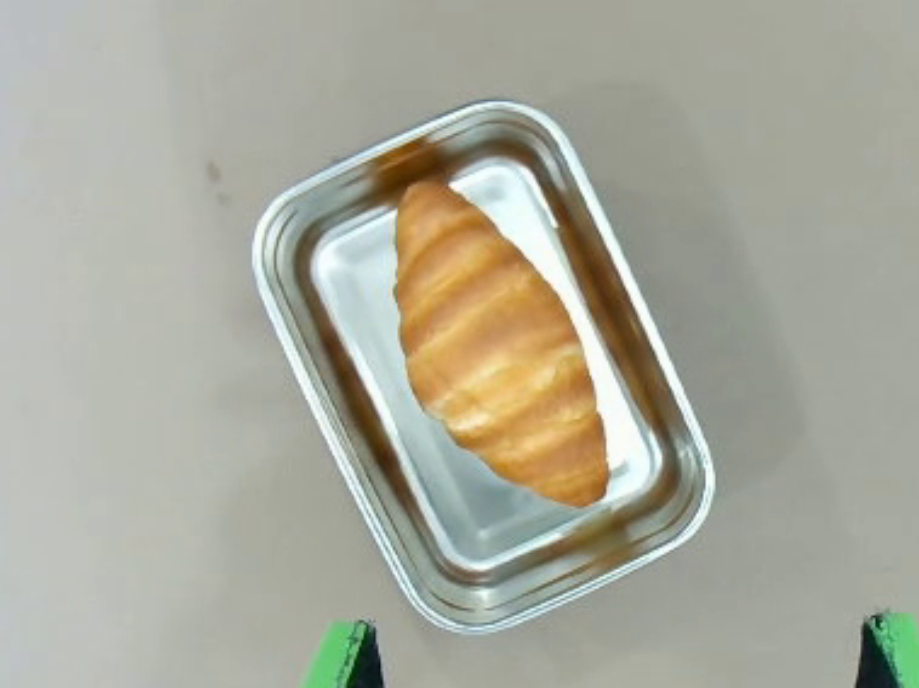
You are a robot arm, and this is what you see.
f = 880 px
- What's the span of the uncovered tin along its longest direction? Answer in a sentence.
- At full length, the uncovered tin measures close to 0.203 m.
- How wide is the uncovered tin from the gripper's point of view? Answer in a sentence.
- The span of the uncovered tin from edge to edge is 0.141 m.
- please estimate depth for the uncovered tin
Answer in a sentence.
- The uncovered tin has a depth from the camera of 0.383 m.
